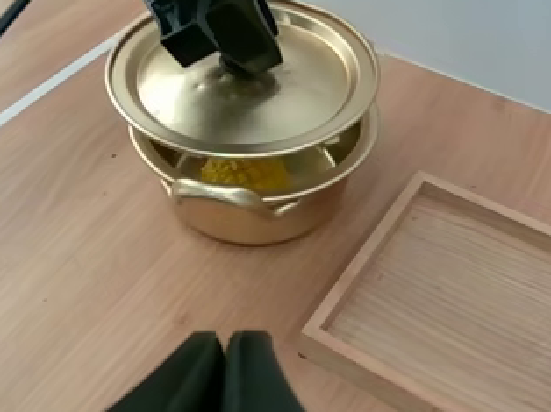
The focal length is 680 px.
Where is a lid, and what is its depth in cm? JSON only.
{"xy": [204, 109], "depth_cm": 40.8}
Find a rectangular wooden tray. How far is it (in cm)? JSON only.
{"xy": [478, 318], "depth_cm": 42.0}
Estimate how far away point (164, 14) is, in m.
0.344
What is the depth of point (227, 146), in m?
0.385
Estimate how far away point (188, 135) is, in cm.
39.3
